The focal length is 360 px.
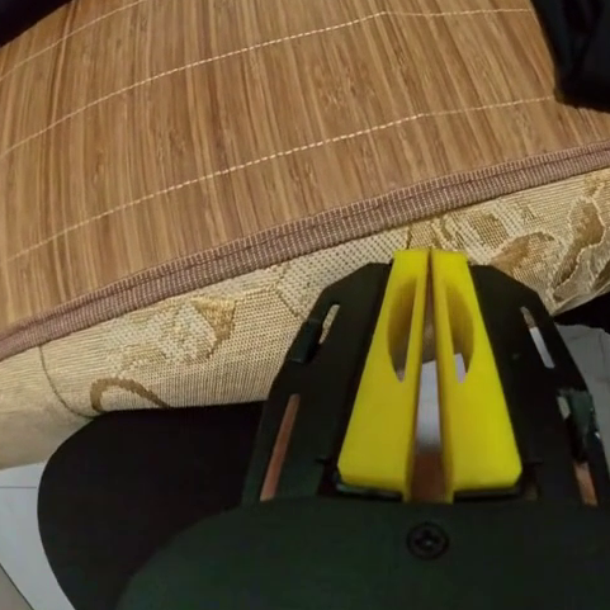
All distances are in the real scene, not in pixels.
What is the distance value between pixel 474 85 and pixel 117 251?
238 mm

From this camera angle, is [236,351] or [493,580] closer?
[493,580]

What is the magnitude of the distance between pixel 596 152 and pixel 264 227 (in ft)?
0.723

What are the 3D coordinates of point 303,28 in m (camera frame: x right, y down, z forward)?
(-0.013, -0.173, 0.190)

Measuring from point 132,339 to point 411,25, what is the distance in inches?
10.17

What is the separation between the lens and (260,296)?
19.7cm

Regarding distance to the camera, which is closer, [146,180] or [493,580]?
[493,580]

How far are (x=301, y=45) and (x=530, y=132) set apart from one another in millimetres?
157

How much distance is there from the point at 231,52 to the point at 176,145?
0.225ft

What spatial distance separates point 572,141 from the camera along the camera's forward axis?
168 millimetres

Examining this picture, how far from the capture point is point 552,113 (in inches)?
6.66

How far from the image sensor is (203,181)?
0.648 ft

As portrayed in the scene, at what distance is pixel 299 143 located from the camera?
0.191 meters

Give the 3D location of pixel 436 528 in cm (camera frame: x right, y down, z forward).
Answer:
(1.8, 3.7, 5.0)

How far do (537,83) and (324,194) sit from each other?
16.3cm

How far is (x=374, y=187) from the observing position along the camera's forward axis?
0.186m

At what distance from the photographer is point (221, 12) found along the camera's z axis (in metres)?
0.197

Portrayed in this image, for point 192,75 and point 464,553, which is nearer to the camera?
point 464,553

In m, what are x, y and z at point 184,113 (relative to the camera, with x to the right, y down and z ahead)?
(-0.080, -0.110, 0.199)

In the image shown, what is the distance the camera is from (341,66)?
0.187 metres

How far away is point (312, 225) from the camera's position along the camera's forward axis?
19.0cm
